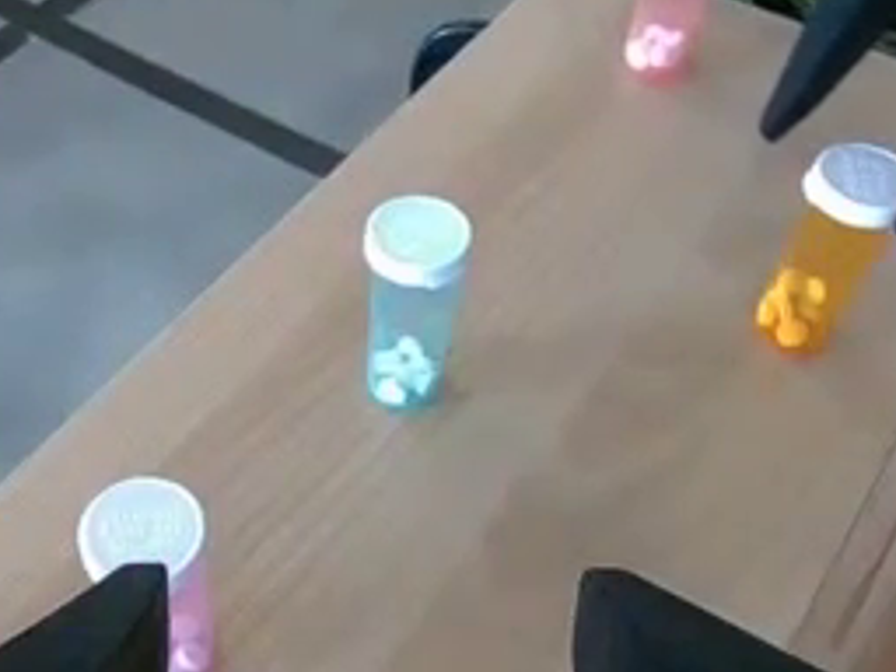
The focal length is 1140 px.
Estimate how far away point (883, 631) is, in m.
0.44
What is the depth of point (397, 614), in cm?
29.1
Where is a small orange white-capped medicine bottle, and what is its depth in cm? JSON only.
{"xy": [862, 183], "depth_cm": 27.5}
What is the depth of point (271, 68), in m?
2.00
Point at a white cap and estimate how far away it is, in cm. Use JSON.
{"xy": [418, 225], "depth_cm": 28.9}
